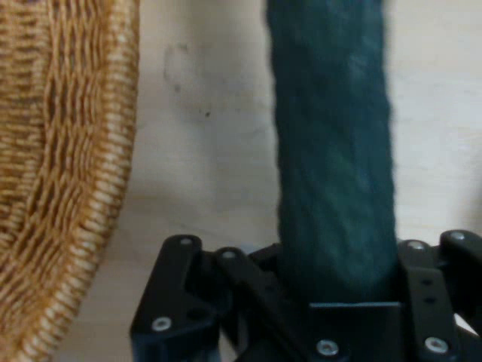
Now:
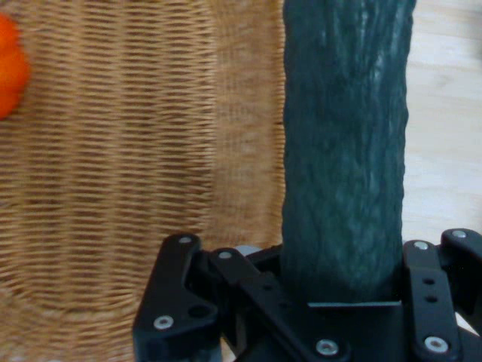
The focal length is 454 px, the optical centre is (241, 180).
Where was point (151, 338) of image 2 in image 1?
on the gripper
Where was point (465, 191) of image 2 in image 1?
[455, 109]
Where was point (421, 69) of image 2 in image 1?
out of view
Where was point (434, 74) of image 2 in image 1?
out of view
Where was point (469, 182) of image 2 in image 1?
[462, 96]
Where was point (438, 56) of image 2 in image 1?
out of view
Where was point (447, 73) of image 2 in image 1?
out of view
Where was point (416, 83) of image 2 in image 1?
out of view
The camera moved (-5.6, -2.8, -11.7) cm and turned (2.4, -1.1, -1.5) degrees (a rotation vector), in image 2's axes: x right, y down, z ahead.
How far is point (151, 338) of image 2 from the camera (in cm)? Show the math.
Match in image 1: it moves with the camera, so can't triangulate
Estimated depth ~ 10.7 cm
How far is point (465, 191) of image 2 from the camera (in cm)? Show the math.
Match in image 1: (455, 109)
Lens distortion: small
Corrected for the turn = (455, 109) rotated by (-2.4, 1.1, 1.5) degrees = (466, 134)
Disparity in y = 134 - 191 = -57 px
Pixels from centre = 134 - 180 = -46 px
Depth = (focal length * move down - pixels from centre * move ahead) / disparity = (454 * (-2.8) - (-46) * (-11.7)) / (-57) = (-1271.2 - 538.2) / (-57) = -1809.4 / (-57) = 31.7 cm
